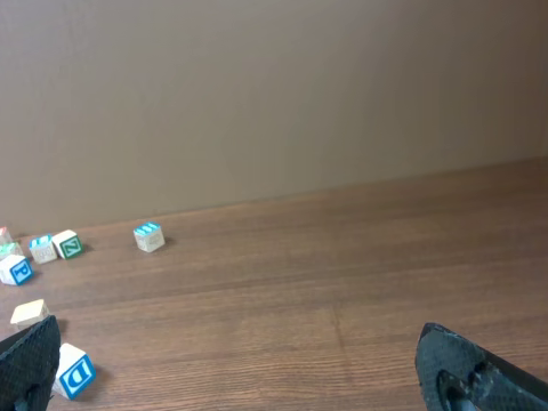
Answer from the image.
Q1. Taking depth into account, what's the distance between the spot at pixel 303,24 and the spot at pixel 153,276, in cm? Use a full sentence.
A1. The vector from the spot at pixel 303,24 to the spot at pixel 153,276 has a length of 40.5 cm.

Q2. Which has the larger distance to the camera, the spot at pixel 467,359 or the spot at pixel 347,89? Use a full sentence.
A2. In this photo, of the spot at pixel 467,359 and the spot at pixel 347,89, the more distant one is the spot at pixel 347,89.

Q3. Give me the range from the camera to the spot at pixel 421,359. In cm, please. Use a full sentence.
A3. Looking through the camera, the spot at pixel 421,359 is about 9.7 cm away.

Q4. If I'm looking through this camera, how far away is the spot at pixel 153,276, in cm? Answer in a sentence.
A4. The distance between the camera and the spot at pixel 153,276 comes out to 45.8 cm.

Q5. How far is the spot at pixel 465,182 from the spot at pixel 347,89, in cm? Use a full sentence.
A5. Between the spot at pixel 465,182 and the spot at pixel 347,89, the distance is 23.4 cm.

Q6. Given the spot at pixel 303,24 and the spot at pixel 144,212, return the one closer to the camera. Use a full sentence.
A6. Looking at the spot at pixel 303,24 and the spot at pixel 144,212, the camera sits closer to the spot at pixel 303,24.

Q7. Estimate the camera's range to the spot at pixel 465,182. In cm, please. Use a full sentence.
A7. The range from the camera to the spot at pixel 465,182 is 60.6 cm.

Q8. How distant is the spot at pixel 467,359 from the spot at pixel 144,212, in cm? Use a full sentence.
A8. The spot at pixel 144,212 and the spot at pixel 467,359 are 60.6 cm apart.

